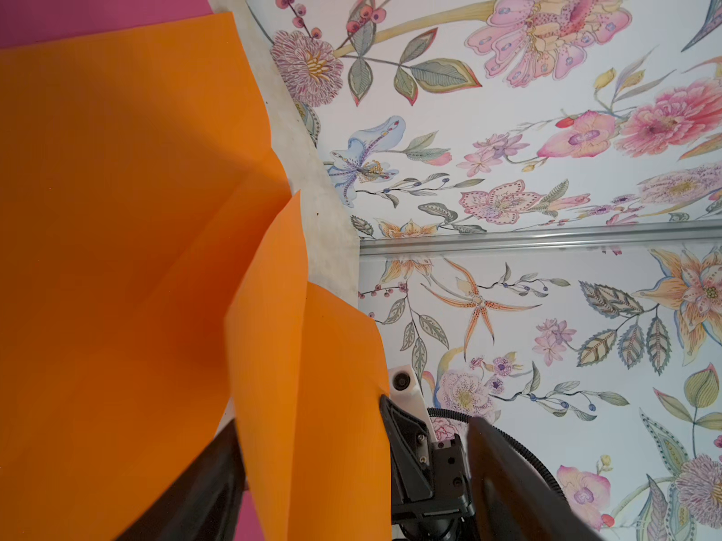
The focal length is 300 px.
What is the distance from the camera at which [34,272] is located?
115mm

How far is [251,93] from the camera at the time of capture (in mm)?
265

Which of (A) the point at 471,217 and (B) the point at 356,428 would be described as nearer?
(B) the point at 356,428

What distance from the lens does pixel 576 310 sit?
25.98 inches

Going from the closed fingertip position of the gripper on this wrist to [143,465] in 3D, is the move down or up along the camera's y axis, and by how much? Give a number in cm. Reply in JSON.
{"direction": "down", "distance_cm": 4.6}

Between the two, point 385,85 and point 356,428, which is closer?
point 356,428

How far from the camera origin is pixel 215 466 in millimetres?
78

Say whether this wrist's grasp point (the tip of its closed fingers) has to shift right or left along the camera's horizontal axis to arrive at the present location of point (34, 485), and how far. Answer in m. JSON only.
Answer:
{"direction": "left", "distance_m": 0.122}

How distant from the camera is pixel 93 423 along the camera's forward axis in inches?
5.31

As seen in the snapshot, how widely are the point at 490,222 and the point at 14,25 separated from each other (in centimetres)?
69.2

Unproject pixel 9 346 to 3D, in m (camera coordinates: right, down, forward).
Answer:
(-0.126, 0.025, 0.108)

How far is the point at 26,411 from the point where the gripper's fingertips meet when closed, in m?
0.125

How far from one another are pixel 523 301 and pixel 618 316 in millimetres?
182

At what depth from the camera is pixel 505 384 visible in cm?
64.9

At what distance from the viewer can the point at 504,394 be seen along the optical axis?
64.4 centimetres

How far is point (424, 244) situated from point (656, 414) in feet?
1.774

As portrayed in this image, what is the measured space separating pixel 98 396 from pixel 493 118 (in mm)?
457

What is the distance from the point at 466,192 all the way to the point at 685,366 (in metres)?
0.536

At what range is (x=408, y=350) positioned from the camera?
2.321ft

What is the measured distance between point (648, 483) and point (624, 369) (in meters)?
0.183

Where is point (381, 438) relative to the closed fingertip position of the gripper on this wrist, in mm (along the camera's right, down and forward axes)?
(15, 70, 134)

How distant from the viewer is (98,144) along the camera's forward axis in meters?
0.139

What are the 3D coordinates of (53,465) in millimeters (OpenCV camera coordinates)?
(-122, 72, 121)

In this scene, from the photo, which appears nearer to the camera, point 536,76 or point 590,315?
point 536,76

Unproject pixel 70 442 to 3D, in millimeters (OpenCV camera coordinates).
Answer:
(-121, 67, 126)

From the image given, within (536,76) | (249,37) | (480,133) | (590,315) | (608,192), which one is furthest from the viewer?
(590,315)

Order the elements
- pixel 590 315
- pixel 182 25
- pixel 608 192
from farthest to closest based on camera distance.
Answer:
pixel 590 315 > pixel 608 192 > pixel 182 25
